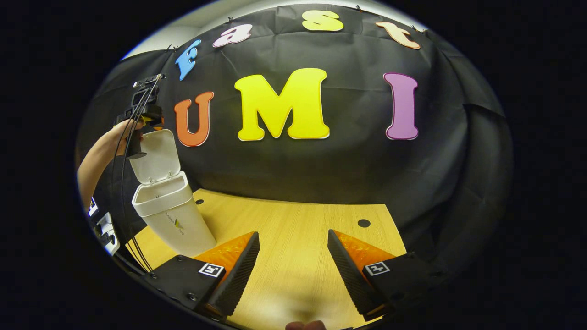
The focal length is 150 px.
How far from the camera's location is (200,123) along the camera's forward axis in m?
0.541

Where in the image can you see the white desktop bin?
(172, 215)

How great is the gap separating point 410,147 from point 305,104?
1.399 ft

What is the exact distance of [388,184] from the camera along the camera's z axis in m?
0.513

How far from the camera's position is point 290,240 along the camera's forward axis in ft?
1.508

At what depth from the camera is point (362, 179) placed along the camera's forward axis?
53.0 cm

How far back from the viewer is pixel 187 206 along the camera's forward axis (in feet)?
1.017

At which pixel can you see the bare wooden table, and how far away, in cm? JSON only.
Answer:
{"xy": [298, 265], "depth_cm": 35.2}

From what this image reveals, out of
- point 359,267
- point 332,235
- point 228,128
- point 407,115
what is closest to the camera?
point 359,267

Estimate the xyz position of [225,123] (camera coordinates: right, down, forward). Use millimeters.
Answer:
(-277, -212, 521)

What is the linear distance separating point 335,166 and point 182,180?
56.3 centimetres

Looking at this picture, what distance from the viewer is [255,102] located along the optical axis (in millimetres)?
466

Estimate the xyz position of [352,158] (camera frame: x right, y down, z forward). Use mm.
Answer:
(209, -43, 489)

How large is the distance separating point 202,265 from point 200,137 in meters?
0.679

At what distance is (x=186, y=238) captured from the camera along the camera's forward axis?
0.307 meters

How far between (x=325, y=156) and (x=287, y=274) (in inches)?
17.88

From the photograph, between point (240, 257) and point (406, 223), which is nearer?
point (240, 257)

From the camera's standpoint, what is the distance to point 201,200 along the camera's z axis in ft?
2.235

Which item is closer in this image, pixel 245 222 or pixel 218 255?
pixel 218 255
